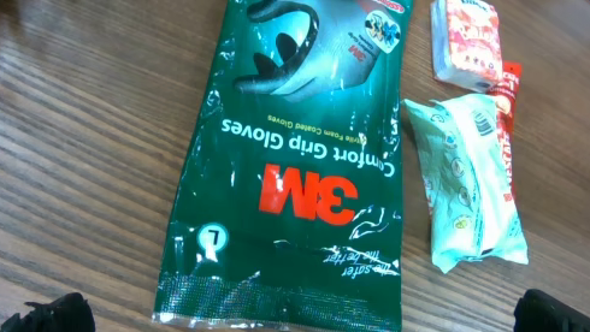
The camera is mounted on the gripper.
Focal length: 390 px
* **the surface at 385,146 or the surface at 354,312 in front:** The surface at 354,312
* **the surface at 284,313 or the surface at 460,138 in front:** The surface at 284,313
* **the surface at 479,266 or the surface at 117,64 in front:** The surface at 117,64
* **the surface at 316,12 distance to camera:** 262 millimetres
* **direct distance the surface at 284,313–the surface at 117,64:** 169 millimetres
